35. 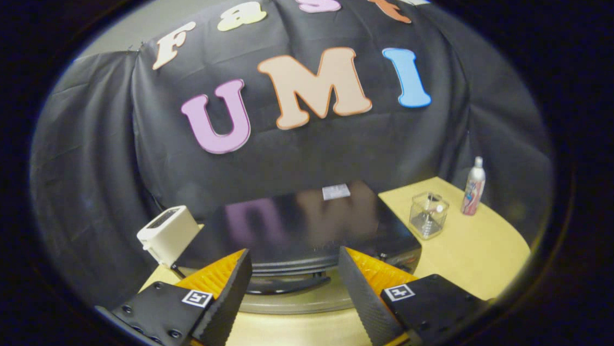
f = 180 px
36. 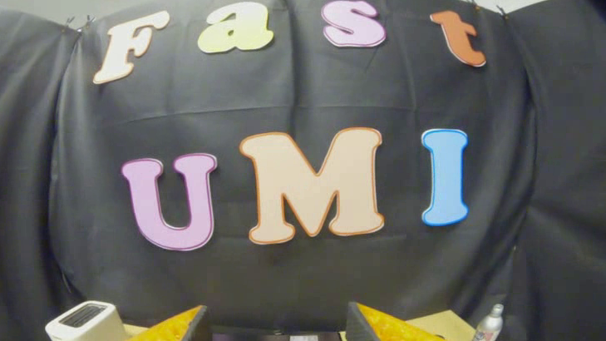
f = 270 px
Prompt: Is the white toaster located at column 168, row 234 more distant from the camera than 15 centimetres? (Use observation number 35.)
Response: Yes.

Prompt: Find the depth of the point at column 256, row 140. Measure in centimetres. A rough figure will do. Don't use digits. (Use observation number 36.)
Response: Sixty-eight centimetres.

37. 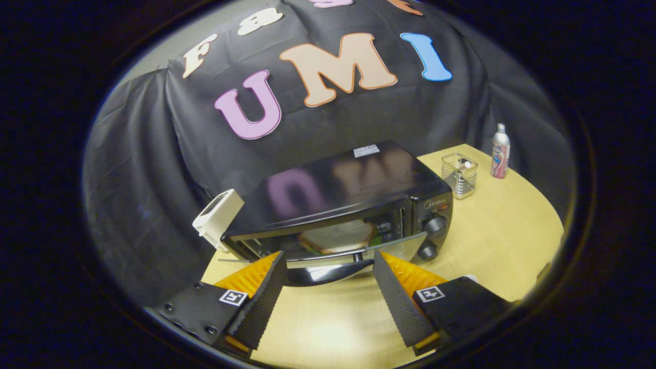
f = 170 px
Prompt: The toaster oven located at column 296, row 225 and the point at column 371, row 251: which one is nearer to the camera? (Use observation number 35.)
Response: The point at column 371, row 251.

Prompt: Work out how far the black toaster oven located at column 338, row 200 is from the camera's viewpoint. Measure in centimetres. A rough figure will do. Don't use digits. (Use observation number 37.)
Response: Twenty-one centimetres.

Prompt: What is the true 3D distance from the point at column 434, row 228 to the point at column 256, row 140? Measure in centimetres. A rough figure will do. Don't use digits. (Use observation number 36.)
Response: Fifty-seven centimetres.

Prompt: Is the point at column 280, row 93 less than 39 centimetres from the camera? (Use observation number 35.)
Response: No.

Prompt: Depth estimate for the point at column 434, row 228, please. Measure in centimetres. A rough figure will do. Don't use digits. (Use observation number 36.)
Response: Seventy-one centimetres.

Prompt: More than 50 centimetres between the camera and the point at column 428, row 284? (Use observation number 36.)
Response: Yes.

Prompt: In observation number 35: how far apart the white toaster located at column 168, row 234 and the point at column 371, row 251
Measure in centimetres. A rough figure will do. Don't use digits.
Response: Fifty-one centimetres.

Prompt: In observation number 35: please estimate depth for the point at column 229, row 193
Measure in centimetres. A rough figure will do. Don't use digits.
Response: Sixty-seven centimetres.

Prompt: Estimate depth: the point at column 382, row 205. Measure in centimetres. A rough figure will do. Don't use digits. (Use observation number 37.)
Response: Eighteen centimetres.

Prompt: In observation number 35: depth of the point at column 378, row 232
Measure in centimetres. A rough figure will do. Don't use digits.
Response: Nineteen centimetres.

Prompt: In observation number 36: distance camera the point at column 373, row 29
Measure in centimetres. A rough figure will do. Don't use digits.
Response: Seventy-four centimetres.

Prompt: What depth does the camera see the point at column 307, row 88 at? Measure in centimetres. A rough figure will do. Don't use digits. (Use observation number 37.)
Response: Forty-eight centimetres.

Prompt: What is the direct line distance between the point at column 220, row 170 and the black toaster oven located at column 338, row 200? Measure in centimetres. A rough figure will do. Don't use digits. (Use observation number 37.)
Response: Seventy-three centimetres.

